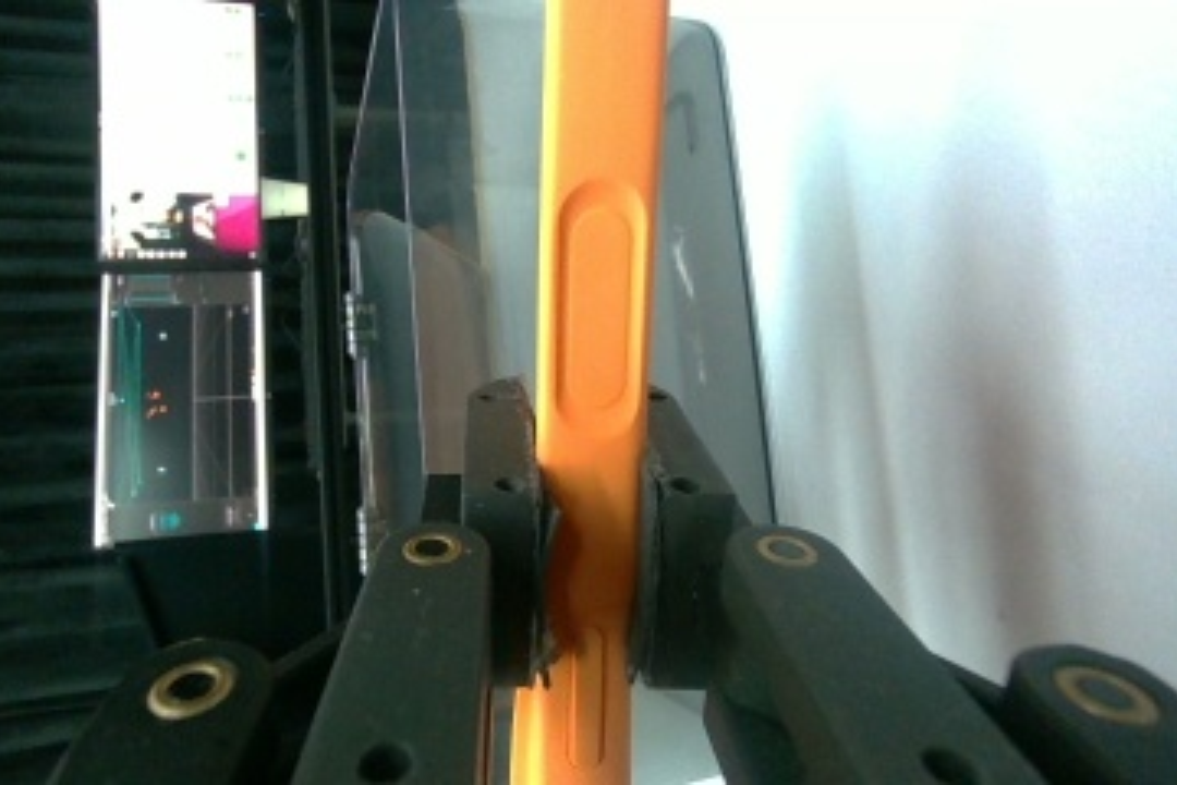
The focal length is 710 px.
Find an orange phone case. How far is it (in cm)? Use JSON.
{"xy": [606, 37], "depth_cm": 7.7}
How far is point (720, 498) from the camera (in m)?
0.080
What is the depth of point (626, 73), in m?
0.077
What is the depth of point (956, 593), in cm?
14.8
